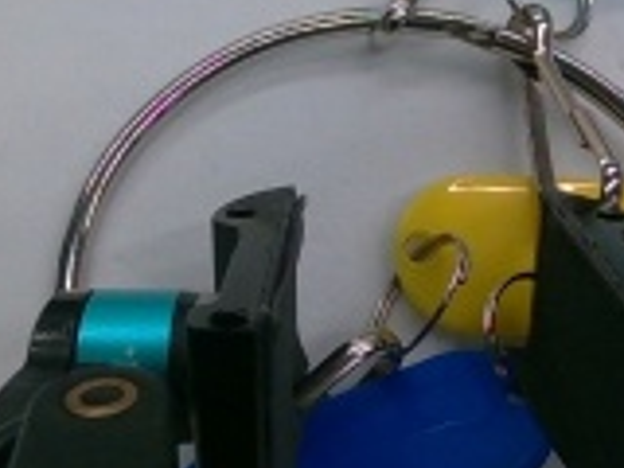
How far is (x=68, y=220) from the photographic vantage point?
0.12 meters

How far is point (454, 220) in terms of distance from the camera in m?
0.10

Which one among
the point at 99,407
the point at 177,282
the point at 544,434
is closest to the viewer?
the point at 99,407

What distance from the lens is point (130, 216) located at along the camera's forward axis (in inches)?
4.77

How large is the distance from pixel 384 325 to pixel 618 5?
0.07m

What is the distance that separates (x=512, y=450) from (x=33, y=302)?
67 millimetres

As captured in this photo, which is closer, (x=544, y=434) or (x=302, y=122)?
(x=544, y=434)

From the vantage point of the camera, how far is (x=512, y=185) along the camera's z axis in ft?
0.33

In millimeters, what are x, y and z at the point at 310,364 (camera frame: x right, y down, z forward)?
(0, 16, 105)

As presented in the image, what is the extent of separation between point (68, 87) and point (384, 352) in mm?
67

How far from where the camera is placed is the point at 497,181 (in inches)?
4.01

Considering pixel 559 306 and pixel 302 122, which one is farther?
pixel 302 122

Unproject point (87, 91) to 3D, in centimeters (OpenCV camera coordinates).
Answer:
(-3.4, -2.2, 12.9)

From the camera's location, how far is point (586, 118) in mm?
120

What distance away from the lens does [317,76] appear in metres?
0.13

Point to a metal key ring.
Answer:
[154,126]

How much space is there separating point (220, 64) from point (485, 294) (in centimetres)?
5.6

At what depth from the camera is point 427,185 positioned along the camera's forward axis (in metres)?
0.12
